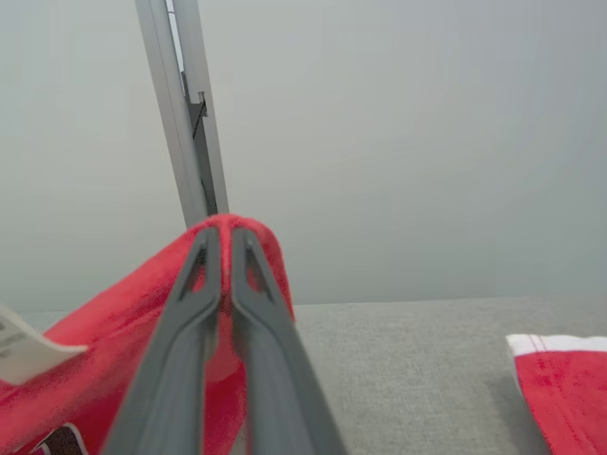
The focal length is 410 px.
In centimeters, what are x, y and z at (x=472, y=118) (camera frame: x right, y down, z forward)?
(21.5, -14.2, 55.9)

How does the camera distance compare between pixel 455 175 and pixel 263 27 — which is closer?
pixel 263 27

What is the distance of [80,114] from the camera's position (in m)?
0.52

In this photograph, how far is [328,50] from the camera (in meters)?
0.51

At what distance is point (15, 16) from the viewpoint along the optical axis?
45.5 centimetres

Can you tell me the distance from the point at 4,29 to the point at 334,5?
16.93 inches

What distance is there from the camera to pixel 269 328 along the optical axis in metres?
0.07

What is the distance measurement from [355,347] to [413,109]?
354 mm

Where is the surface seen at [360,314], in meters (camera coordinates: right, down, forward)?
(0.047, 0.074, 0.359)

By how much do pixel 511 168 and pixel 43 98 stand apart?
0.65 metres

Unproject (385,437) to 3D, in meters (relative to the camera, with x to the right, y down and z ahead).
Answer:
(0.047, 0.122, 0.246)

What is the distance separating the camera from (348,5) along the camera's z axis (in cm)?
48.6

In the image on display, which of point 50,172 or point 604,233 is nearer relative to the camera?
point 50,172

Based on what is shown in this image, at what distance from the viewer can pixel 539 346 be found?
0.25 metres

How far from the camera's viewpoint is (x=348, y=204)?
61.1 centimetres

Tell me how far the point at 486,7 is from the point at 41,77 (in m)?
0.57

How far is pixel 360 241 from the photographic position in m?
0.64

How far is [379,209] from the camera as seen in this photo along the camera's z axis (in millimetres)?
617

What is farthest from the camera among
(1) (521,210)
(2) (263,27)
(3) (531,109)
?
(1) (521,210)

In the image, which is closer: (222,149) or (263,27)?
(263,27)

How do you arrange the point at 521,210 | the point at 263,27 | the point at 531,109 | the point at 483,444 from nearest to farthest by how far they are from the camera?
the point at 483,444, the point at 263,27, the point at 531,109, the point at 521,210

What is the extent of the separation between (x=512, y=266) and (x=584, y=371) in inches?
17.97

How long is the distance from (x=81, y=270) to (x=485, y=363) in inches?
23.79
